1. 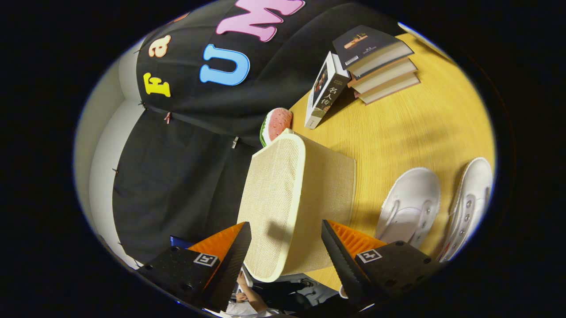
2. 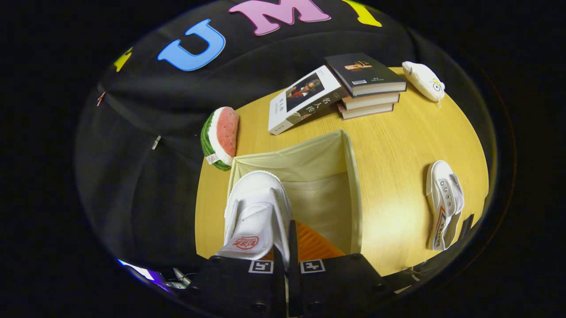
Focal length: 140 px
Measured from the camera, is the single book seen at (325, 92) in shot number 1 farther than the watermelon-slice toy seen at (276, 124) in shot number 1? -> no
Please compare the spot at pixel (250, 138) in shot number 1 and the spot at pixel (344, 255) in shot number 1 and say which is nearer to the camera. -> the spot at pixel (344, 255) in shot number 1
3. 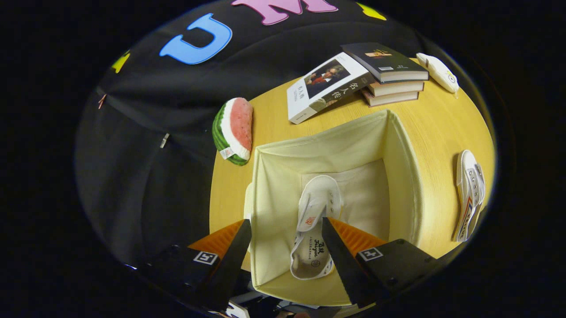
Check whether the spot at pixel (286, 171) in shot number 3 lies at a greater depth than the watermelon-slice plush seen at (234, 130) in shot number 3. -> no
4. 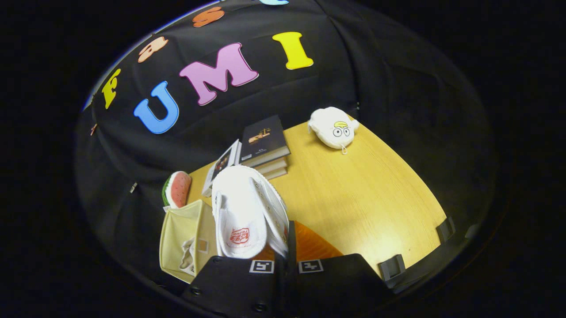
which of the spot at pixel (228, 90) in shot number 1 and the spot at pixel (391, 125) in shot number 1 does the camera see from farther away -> the spot at pixel (228, 90) in shot number 1
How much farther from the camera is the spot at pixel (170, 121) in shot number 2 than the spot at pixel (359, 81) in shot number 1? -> 16.4 inches
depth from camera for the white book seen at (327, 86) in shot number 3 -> 11.7 inches
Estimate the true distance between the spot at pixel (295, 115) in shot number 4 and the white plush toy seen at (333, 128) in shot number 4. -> 15.7 inches
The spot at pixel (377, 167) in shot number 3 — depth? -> 10.0 inches
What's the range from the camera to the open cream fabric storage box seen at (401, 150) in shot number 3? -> 5.1 inches
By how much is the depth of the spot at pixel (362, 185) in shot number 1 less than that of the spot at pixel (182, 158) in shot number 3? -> 19.9 inches
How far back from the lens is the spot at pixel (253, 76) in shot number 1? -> 23.8 inches
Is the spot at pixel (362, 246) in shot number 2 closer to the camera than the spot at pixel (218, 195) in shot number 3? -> yes
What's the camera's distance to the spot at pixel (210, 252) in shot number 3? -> 2.9 inches
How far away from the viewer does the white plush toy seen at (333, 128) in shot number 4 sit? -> 18.2 inches
